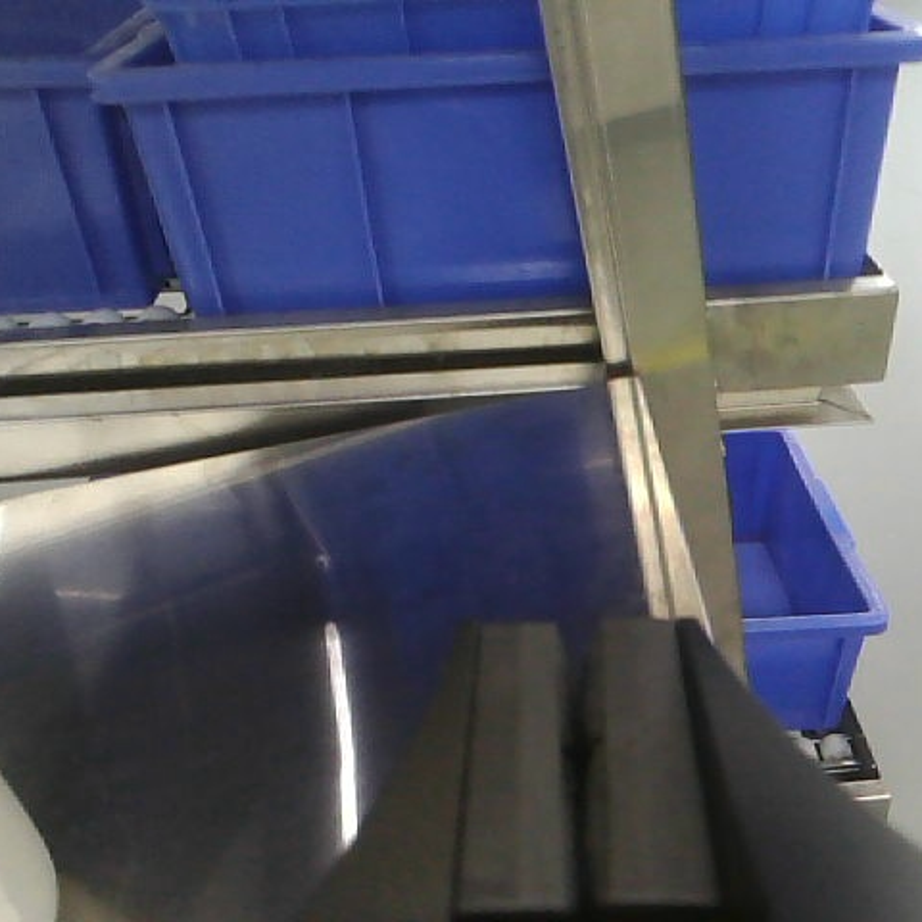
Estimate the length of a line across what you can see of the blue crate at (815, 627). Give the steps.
True size ≈ 35.8 cm
Endpoints: (795, 440), (826, 728)
Size in pixels = √((826 - 795)² + (728 - 440)²) = 290 px
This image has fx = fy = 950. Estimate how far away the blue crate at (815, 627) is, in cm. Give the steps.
Distance = focal length · true size / size in pixels = 950 · 35.8 / 290 = 117.3 cm
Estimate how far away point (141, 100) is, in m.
0.52
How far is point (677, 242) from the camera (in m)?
0.50
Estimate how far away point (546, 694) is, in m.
0.10
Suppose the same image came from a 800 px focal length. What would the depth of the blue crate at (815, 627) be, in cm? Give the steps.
Distance = focal length · true size / size in pixels = 800 · 35.8 / 290 = 98.8 cm
